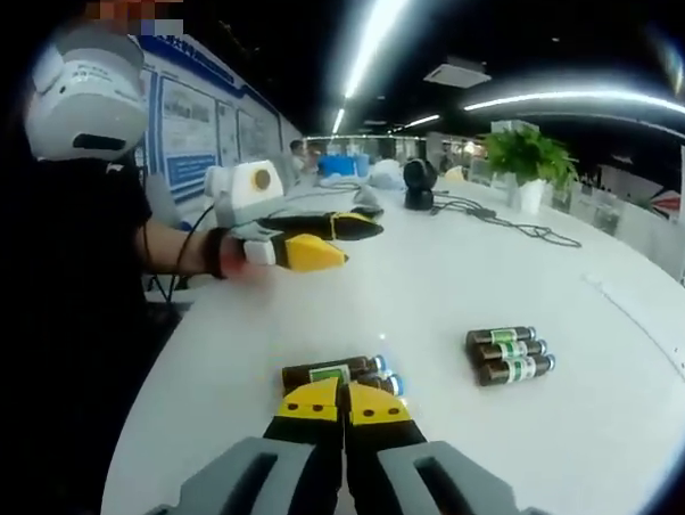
Point to a white table, then give the depth in centimeters. -> (453, 293), 25.2 centimetres
Locate the plant and estimate the distance from the camera (centimeters). -> (527, 156), 57.0 centimetres
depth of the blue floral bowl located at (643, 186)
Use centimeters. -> This image doesn't seem to have a blue floral bowl in it.
